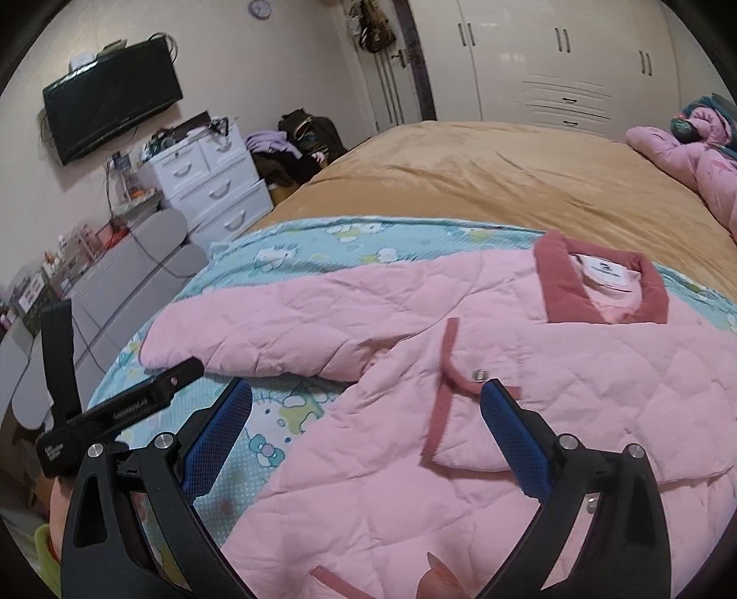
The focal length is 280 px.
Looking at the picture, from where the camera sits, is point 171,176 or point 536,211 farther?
point 171,176

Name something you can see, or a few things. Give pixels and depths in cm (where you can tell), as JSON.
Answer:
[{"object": "black flat television", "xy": [113, 96]}, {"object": "white plastic drawer chest", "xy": [207, 184], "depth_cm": 113.2}, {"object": "tan bedspread", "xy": [484, 184], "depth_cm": 59.0}]

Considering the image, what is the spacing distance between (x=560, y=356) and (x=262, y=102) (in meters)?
2.284

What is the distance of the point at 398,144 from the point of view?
3.319ft

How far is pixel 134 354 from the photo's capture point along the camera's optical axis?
0.430 metres

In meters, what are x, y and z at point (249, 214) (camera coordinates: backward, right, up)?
(-1.383, -0.632, 0.484)

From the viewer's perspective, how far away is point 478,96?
5.647 ft

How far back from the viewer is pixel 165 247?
0.943 meters

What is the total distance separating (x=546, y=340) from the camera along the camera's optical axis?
0.222m

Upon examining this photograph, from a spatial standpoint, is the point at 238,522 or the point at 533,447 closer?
the point at 533,447

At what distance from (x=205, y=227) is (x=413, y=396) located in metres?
1.320

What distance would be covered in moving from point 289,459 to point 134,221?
1.255m

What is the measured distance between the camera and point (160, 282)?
95.4 cm

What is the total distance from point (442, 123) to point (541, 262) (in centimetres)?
131.1

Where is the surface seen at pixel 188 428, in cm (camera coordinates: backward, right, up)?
(-7.4, -5.9, -4.2)

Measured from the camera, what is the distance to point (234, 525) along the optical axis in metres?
0.197

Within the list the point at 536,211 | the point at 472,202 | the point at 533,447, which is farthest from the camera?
the point at 472,202

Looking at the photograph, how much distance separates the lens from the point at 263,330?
0.338 m
